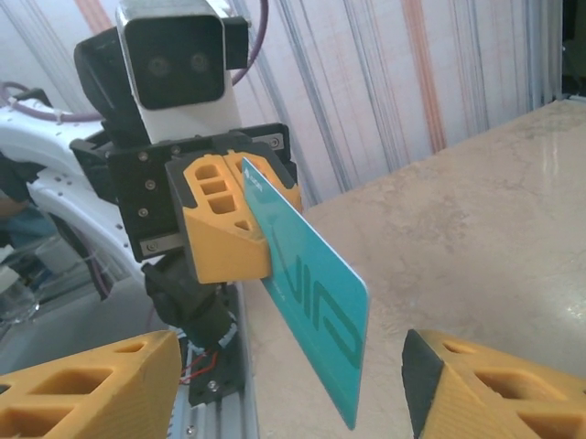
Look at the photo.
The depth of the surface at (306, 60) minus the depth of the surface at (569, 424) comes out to 0.613 meters.
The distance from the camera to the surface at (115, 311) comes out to 0.671 meters.
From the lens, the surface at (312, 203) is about 0.801 meters away.
